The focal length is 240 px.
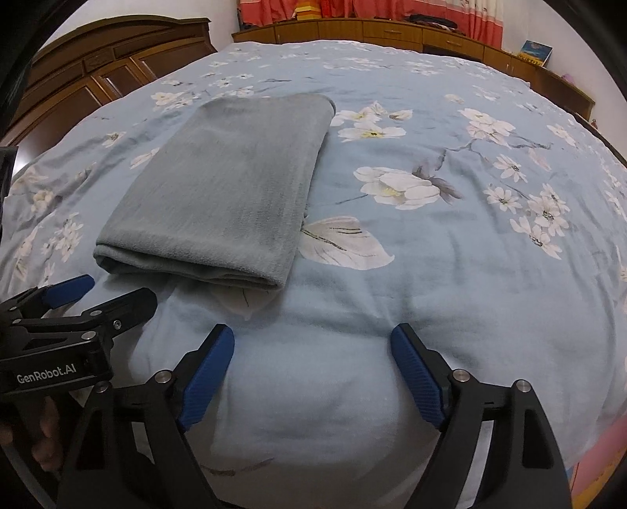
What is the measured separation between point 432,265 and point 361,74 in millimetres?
497

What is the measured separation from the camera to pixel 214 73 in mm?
578

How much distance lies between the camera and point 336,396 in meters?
0.085

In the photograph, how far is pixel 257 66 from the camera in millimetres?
563

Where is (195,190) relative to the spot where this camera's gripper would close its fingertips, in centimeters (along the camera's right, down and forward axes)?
(-7.5, -8.2, 0.5)

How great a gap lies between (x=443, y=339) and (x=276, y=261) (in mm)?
83

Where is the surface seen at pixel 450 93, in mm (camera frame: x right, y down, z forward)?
(263, -327, 324)

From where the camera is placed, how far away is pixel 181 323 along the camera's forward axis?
109 mm

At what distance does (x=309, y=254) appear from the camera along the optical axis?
0.126 m

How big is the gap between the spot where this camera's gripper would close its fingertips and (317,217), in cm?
6.6

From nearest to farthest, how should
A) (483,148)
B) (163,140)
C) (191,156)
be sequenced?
(191,156) → (483,148) → (163,140)

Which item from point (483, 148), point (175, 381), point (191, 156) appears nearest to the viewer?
point (175, 381)

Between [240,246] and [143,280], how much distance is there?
83 mm

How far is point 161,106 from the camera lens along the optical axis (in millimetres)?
435

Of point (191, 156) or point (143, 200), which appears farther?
point (191, 156)

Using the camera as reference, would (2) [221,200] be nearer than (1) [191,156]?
Yes

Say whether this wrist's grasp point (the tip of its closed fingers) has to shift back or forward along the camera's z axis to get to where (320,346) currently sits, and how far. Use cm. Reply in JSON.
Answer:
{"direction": "back", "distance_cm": 3.1}

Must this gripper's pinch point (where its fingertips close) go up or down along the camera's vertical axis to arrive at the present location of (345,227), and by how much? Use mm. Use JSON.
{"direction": "up", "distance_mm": 57}

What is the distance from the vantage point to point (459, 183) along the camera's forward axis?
0.536ft

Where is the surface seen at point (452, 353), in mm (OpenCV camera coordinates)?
(62, 40, 90)

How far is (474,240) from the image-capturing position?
0.128 m

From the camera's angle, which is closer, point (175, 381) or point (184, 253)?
point (175, 381)

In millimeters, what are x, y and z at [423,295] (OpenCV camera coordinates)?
(54, 16, 110)

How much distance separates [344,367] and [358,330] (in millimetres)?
19

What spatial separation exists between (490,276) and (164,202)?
20.4 cm

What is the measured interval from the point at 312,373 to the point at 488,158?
254 millimetres

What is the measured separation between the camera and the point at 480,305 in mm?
103
